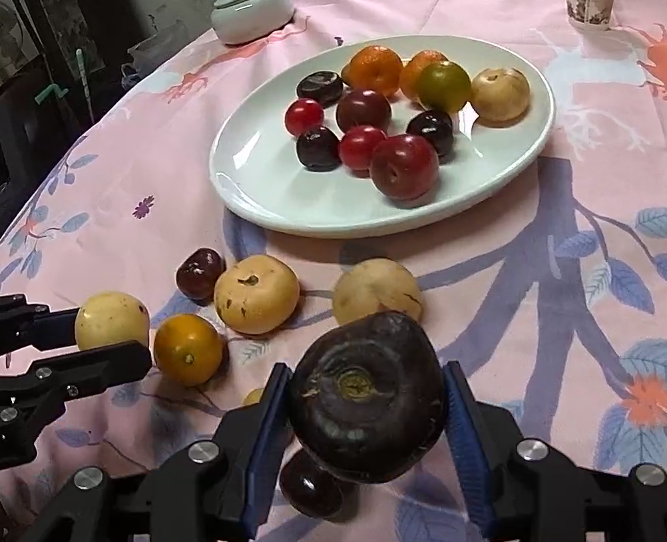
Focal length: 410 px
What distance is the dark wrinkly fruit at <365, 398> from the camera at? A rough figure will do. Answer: Approximately 10 cm.
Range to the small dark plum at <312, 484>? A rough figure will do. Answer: Approximately 14 cm.
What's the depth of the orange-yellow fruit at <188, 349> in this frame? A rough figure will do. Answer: Approximately 19 cm.
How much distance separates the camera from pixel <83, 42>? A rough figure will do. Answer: Approximately 131 cm.
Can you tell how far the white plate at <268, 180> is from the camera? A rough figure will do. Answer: Approximately 30 cm.
